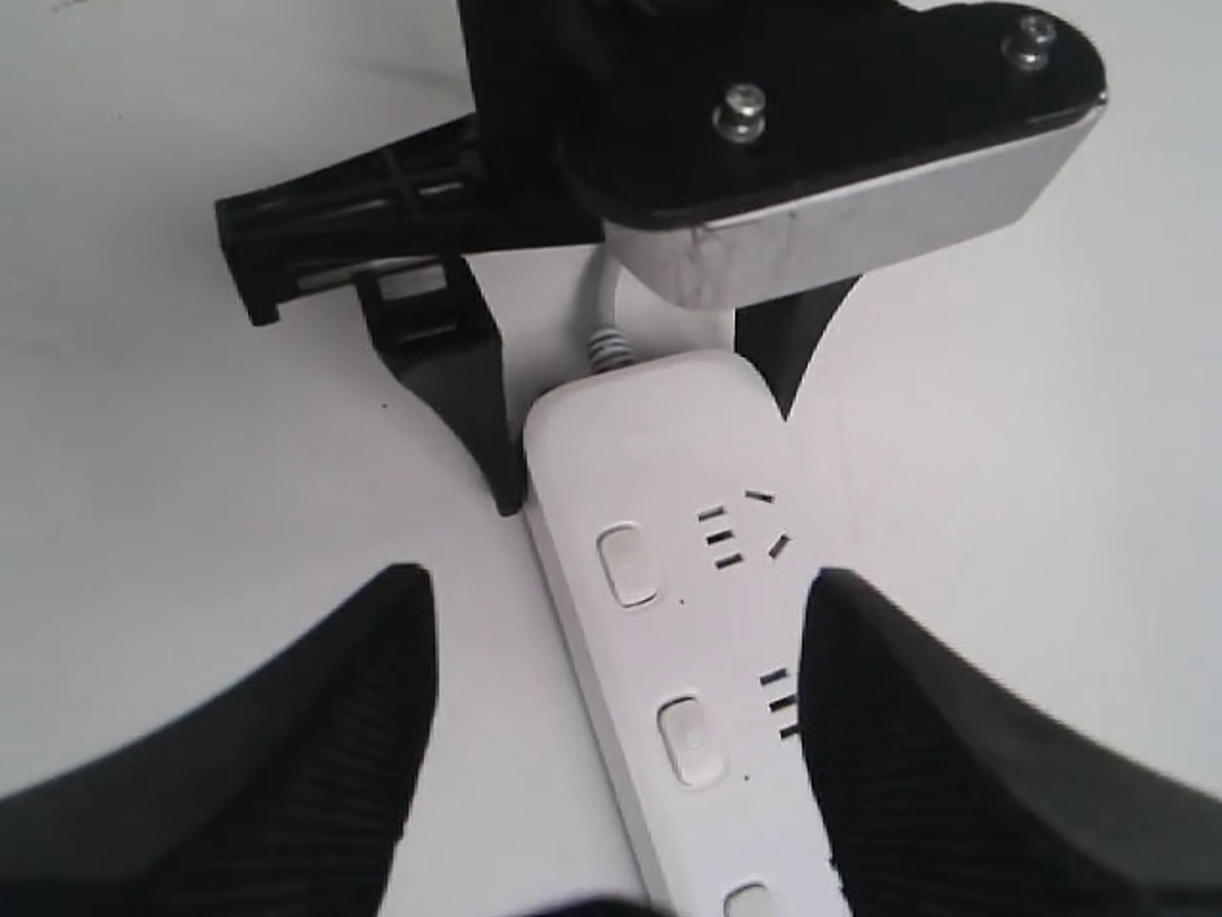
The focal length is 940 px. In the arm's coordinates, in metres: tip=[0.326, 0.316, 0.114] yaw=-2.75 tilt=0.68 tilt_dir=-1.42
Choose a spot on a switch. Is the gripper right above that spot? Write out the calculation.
Switch: pixel (692, 740)
Spot straight below the gripper: (508, 696)
Gap right in the image ≈ 0.039 m
Gap up in the image ≈ -0.010 m
Image right, in the arm's axes = (cos(yaw), sin(yaw)) = (cos(-2.75), sin(-2.75)) = (-0.924, -0.382)
Image up, in the arm's axes = (-sin(yaw), cos(yaw)) = (0.382, -0.924)
Move = gap right · image right + gap up · image up = 0.039 · (-0.924, -0.382) + (-0.010) · (0.382, -0.924) = (-0.040, -0.006) m
New position = tip + move = (0.326, 0.316) + (-0.040, -0.006) = (0.286, 0.310) m
Distance to move = √((-0.040)² + (-0.006)²) = 0.040 m
Lined up (within 0.02 m)? 0.040 ≥ 0.02, so no
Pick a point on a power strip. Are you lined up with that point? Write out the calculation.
Power strip: pixel (648, 461)
Spot straight below the gripper: (508, 696)
Gap right in the image ≈ 0.030 m
Gap up in the image ≈ 0.056 m
Image right, in the arm's axes = (cos(yaw), sin(yaw)) = (cos(-2.75), sin(-2.75)) = (-0.924, -0.382)
Image up, in the arm's axes = (-sin(yaw), cos(yaw)) = (0.382, -0.924)
Move = gap right · image right + gap up · image up = 0.030 · (-0.924, -0.382) + 0.056 · (0.382, -0.924) = (-0.006, -0.063) m
New position = tip + move = (0.326, 0.316) + (-0.006, -0.063) = (0.320, 0.253) m
Distance to move = √((-0.006)² + (-0.063)²) = 0.063 m
Lined up (within 0.02 m)? 0.063 ≥ 0.02, so no
